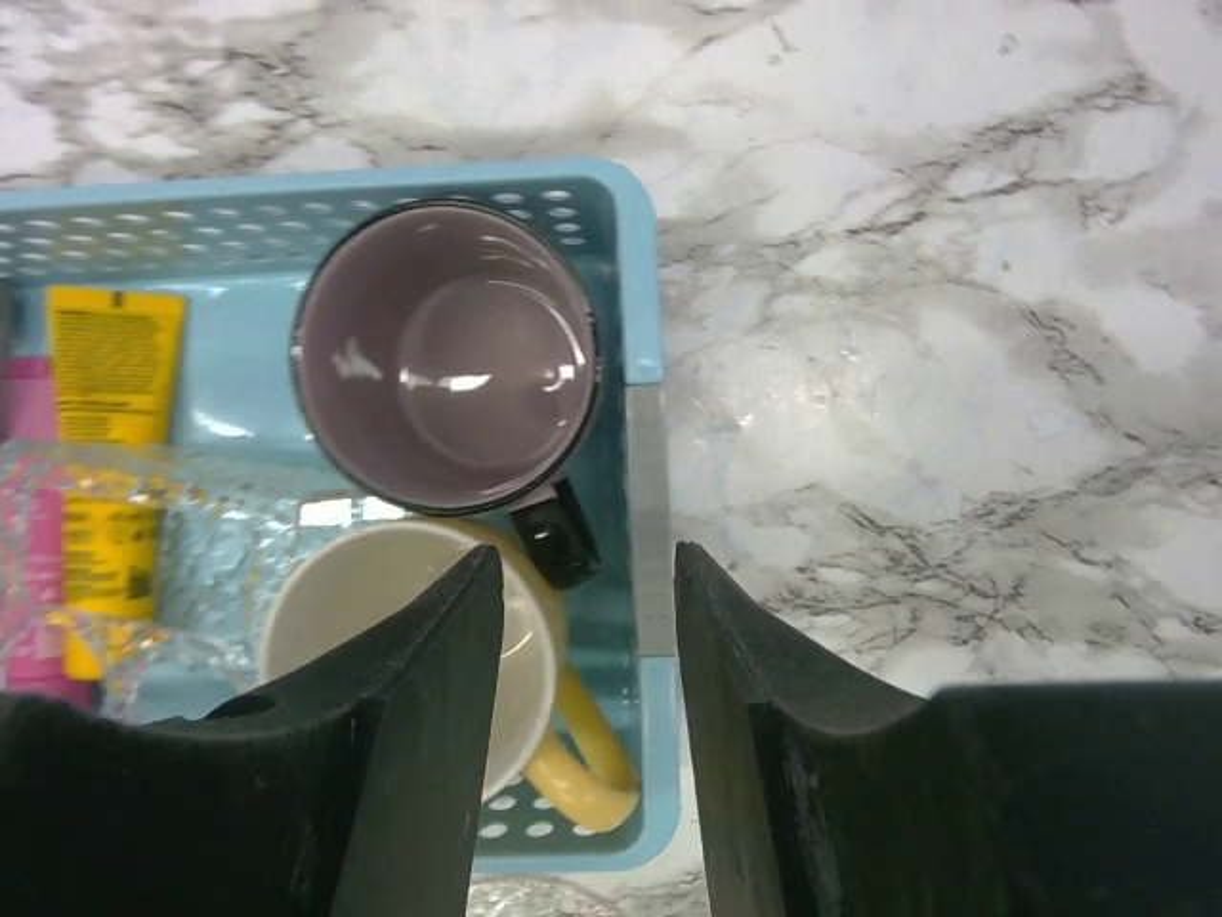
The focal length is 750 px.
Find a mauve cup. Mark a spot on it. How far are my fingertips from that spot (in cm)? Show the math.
Where the fingertips would meet: at (587, 562), depth ≈ 14.9 cm
Mauve cup: at (443, 354), depth ≈ 25.8 cm
Ahead = object depth − fingertip depth = 25.8 − 14.9 = 10.9 cm
Right of the fingertips ≈ -5.4 cm
Down from the fingertips ≈ -5.7 cm
Distance = √(ahead² + right² + down²) = √(10.9² + (-5.4)² + (-5.7)²) = 13.4 cm
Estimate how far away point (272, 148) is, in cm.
30.0
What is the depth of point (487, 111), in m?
0.296
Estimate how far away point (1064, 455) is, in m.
0.292
